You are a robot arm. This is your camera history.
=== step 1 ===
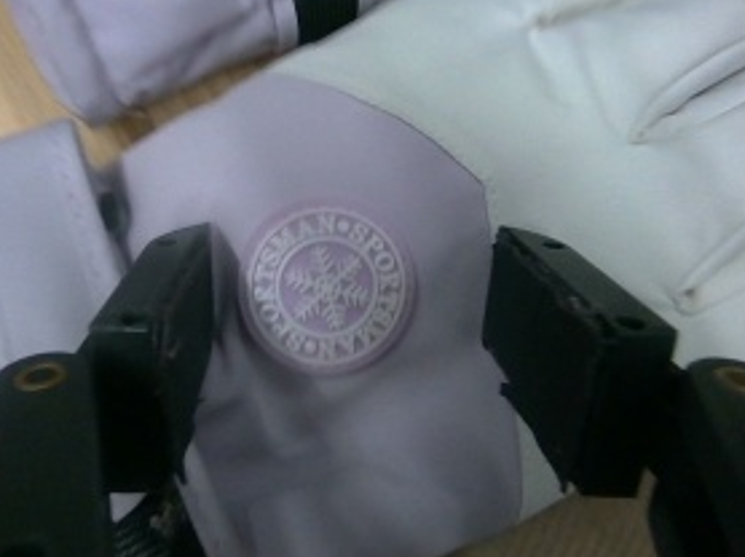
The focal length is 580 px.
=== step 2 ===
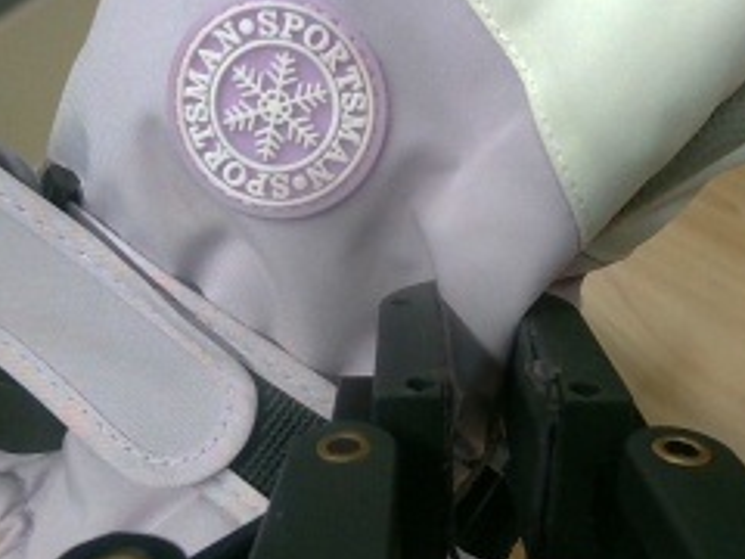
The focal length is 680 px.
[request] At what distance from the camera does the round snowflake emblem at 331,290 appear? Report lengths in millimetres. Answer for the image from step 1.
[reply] 92 mm
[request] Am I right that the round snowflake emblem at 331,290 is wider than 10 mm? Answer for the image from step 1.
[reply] yes
